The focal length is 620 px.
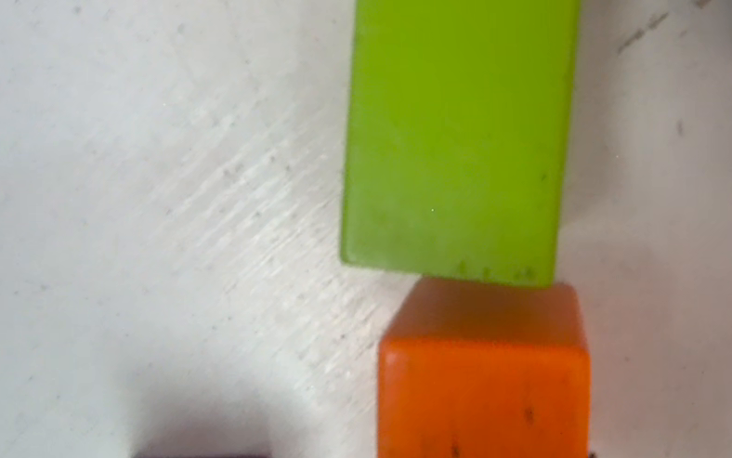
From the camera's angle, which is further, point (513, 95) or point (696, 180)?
point (696, 180)

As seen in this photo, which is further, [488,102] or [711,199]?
[711,199]

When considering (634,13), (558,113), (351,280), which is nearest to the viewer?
(558,113)

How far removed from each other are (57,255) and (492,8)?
0.098 metres

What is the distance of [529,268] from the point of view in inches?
3.28

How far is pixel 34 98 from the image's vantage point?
0.429 ft

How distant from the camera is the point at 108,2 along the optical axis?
0.403 feet

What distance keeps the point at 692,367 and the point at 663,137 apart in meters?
0.040

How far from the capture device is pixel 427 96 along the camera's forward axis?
0.275 ft

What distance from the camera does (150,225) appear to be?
130 mm

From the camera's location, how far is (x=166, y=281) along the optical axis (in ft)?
0.432

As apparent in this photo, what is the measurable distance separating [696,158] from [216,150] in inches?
3.45

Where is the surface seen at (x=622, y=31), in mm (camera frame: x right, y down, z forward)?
(45, -32, 100)

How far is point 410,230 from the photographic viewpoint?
0.087 m

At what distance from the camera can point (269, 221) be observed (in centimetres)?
12.4

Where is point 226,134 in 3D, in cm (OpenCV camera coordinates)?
(-2.5, -1.7, 12.2)

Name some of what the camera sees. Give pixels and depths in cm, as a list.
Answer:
- orange block [483,426]: 7.9 cm
- green brick [466,27]: 8.0 cm

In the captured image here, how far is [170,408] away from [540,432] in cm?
8.4
